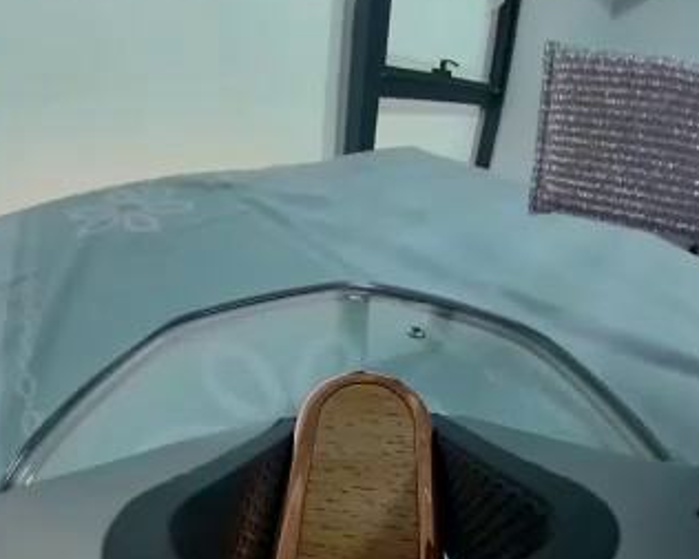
(1) Looking at this photo, is the knob @ (357,526) or the glittery scrubber @ (649,138) farther from where the picture was taken? Answer in a sentence.
Solution: The more distant is the glittery scrubber.
(2) What's the depth of the spot at pixel (178,140) in this frame? (in centimeters) Answer in a sentence.
Solution: I'd estimate 74.2 cm.
(3) Give the range difference of the spot at pixel (432,25) relative to the spot at pixel (509,385). (in centimeters) Answer in a sentence.
Solution: The spot at pixel (432,25) is 82.7 cm farther back.
(4) How far do you reckon the knob @ (357,526) is from the spot at pixel (226,359)? (in centimeters) Tell me briefly.
Solution: About 14.9 cm apart.
(5) Estimate, in the real 3D scene, the distance from the spot at pixel (432,25) to the spot at pixel (483,138). (in centimeters) Tell me briefly.
Solution: Close to 68.6 cm.
(6) Of the two, the spot at pixel (483,138) and the spot at pixel (308,186), which one is farther back? Tell me briefly.
Solution: the spot at pixel (483,138)
(7) How far do you reckon the glittery scrubber @ (649,138) is from the spot at pixel (295,458)? (in centimeters) Tell me briefly.
Solution: Estimated: 19.5 cm.
(8) Seen from the camera, which is farther off, the spot at pixel (226,359) or the spot at pixel (295,458)? Answer in a sentence.
Solution: The spot at pixel (226,359), it's more distant.
